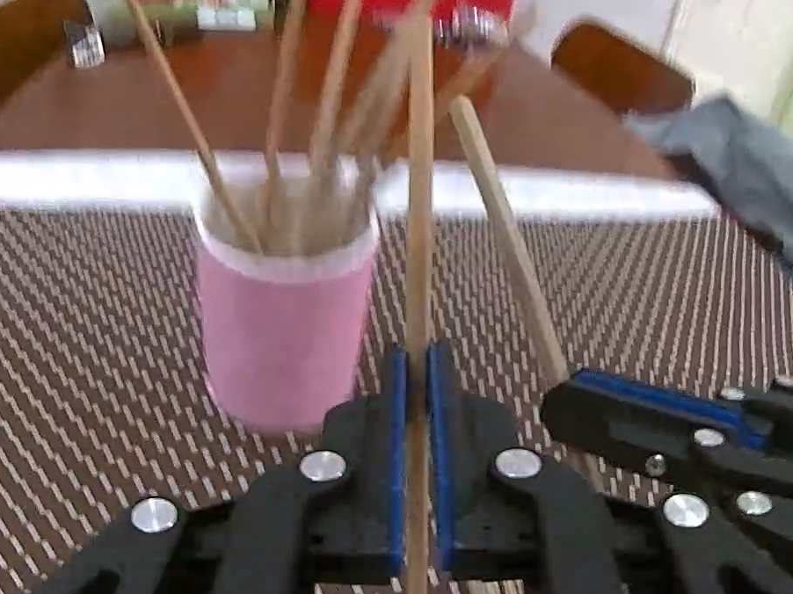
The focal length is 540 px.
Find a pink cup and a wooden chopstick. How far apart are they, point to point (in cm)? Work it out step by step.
Pink cup: pixel (281, 322), depth ~ 23.1 cm
Wooden chopstick: pixel (247, 235), depth ~ 23.6 cm
Gap across the image ~ 4.2 cm
Depth gap = 23.6 - 23.1 = 0.5 cm
Total distance = sqrt(gap across the image**2 + depth gap**2) = sqrt(4.2**2 + 0.5**2) = 4.2 cm
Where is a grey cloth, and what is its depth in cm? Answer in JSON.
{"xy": [760, 176], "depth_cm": 63.6}
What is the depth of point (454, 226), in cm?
46.5
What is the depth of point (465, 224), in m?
0.47
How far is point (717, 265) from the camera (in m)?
0.50
